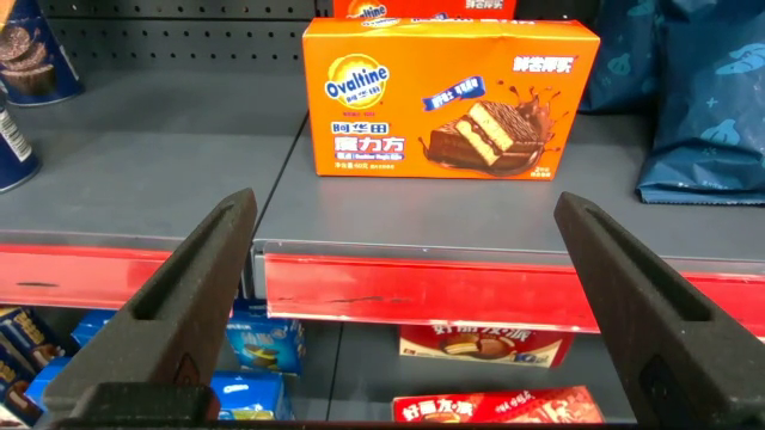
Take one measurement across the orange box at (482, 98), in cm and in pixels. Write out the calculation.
Physical size ≈ 18.2 cm
Edges: (308, 95), (578, 101)
Size in the image = √((578 − 308)² + (101 − 95)²) = 270 px
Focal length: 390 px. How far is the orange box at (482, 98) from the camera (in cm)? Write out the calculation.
Depth = focal length × physical size ÷ size in the image = 390 × 18.2 ÷ 270 = 26.3 cm
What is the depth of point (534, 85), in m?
0.26
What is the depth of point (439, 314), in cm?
24.7
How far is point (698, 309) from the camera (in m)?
0.08
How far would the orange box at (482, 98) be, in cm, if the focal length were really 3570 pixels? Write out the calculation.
Depth = focal length × physical size ÷ size in the image = 3570 × 18.2 ÷ 270 = 240.6 cm
